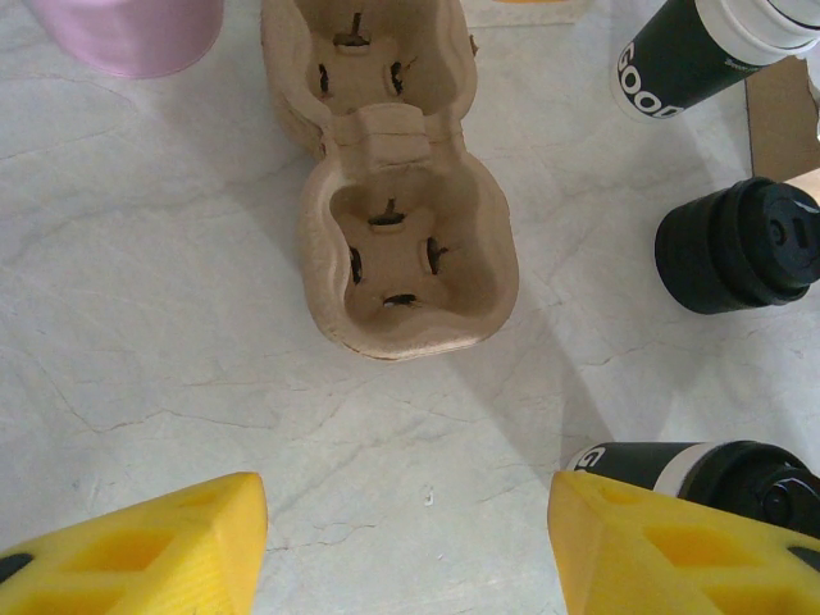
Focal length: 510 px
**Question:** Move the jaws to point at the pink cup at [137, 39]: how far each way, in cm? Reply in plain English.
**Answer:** Aligning the claw with the pink cup at [137, 39] in the end effector's frame takes 14.3 cm to the left and 8.6 cm up.

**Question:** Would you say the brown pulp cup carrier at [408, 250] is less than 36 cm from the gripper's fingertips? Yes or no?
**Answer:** yes

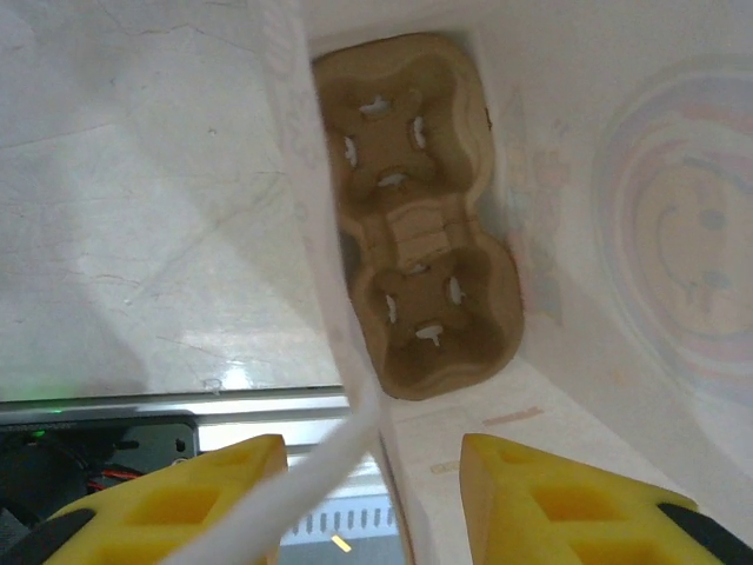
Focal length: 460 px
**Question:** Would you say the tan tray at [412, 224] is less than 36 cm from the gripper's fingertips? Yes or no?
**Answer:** yes

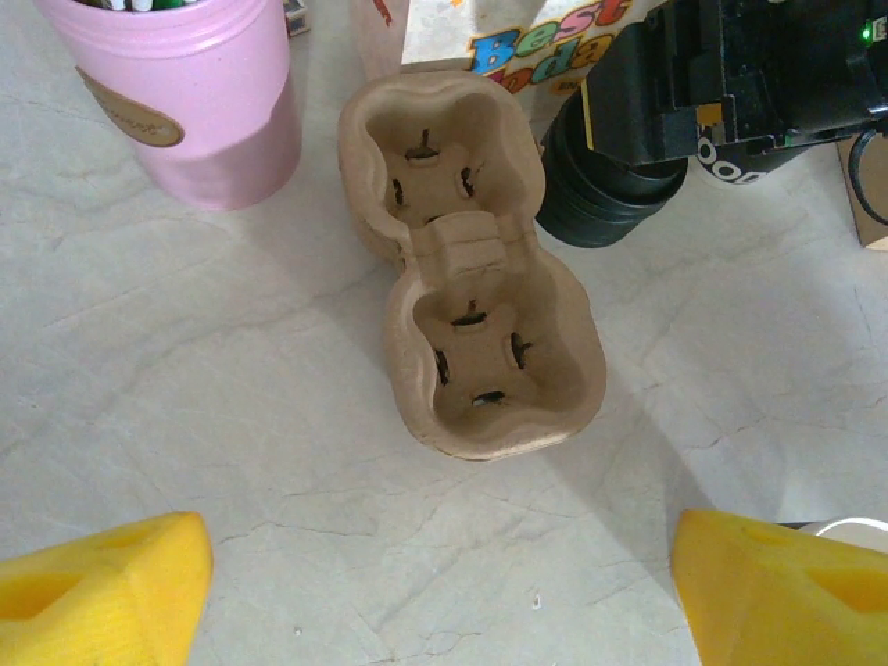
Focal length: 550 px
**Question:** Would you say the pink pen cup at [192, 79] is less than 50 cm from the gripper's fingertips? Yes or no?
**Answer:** yes

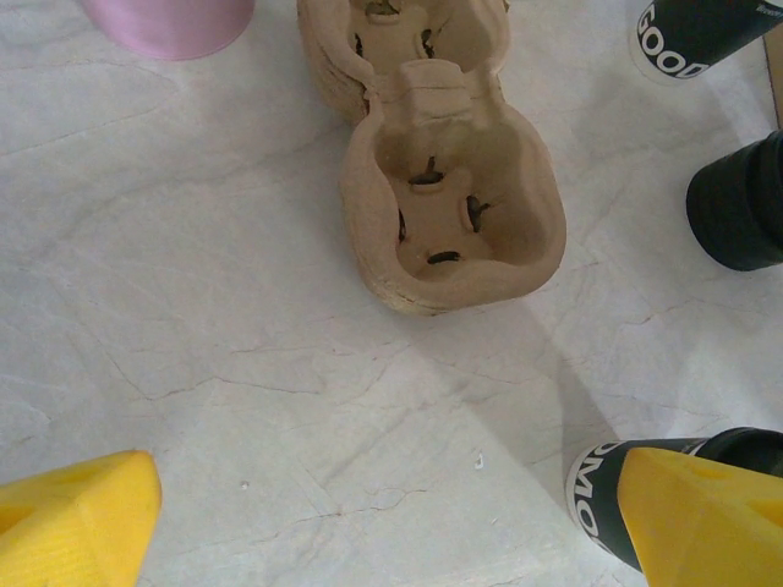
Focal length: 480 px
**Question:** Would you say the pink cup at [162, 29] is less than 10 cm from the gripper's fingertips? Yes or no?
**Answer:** no

